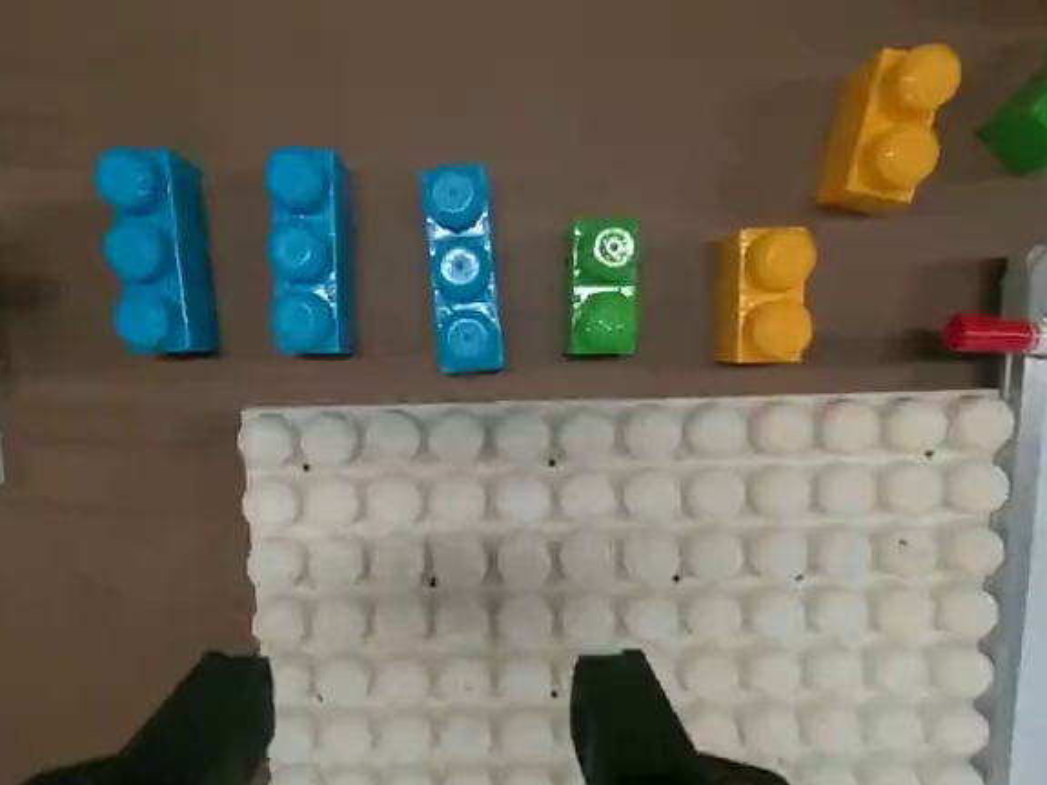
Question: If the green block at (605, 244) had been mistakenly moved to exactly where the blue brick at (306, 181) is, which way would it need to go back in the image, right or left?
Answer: right

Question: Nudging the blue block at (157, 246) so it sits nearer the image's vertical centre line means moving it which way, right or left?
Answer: right

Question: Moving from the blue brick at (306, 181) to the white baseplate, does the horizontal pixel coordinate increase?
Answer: yes

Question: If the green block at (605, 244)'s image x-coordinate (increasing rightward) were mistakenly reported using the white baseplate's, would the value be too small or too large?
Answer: too large

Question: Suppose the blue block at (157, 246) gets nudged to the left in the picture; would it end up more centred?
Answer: no

